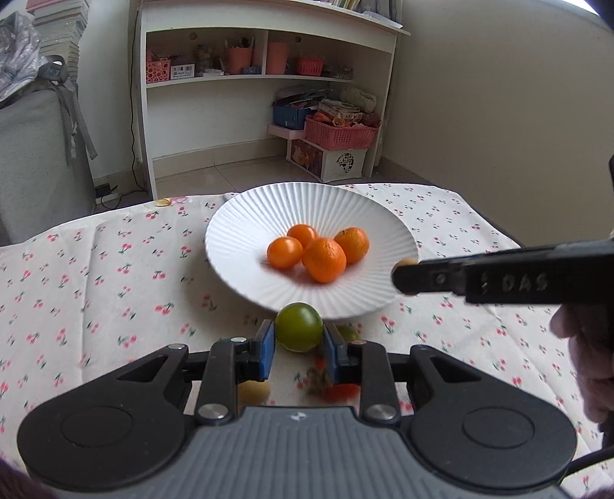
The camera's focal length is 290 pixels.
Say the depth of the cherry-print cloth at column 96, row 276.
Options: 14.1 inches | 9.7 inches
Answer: 9.7 inches
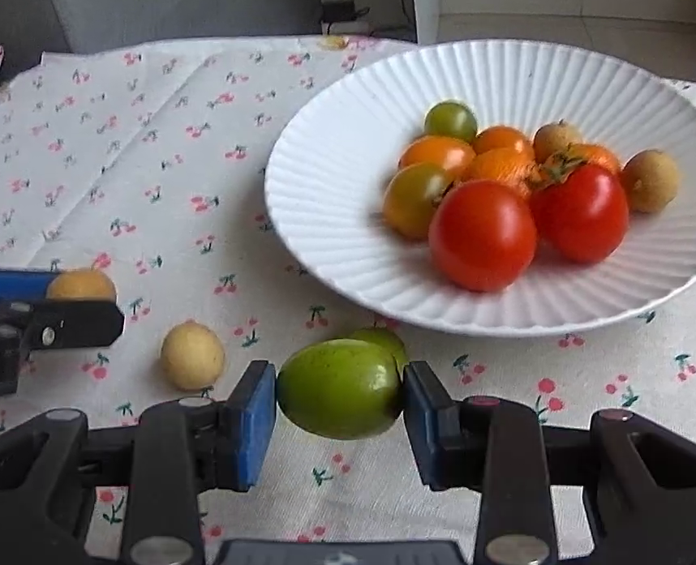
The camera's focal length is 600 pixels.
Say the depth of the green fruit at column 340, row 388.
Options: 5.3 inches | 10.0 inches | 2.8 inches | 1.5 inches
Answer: 5.3 inches
